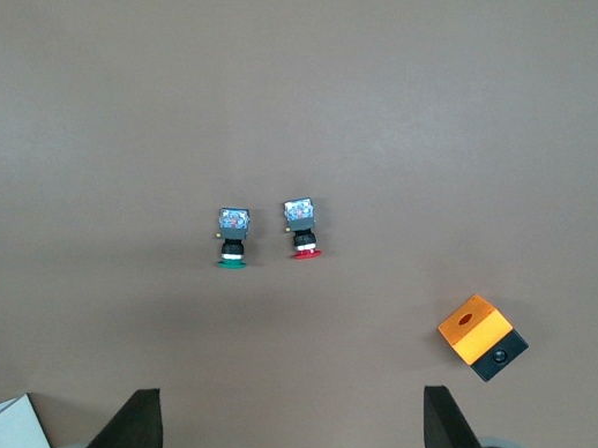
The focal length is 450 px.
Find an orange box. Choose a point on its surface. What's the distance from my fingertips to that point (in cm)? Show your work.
Where the fingertips would meet: at (293, 395), depth ≈ 16.4 cm
Orange box: at (475, 328), depth ≈ 54.3 cm
Ahead = object depth − fingertip depth = 54.3 − 16.4 = 37.9 cm
Right of the fingertips ≈ 19.7 cm
Down from the fingertips ≈ 5.7 cm
Total distance = √(ahead² + right² + down²) = √(37.9² + 19.7² + 5.7²) = 43.1 cm
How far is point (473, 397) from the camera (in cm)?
63.4
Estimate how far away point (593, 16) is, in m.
0.564
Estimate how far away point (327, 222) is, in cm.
60.2
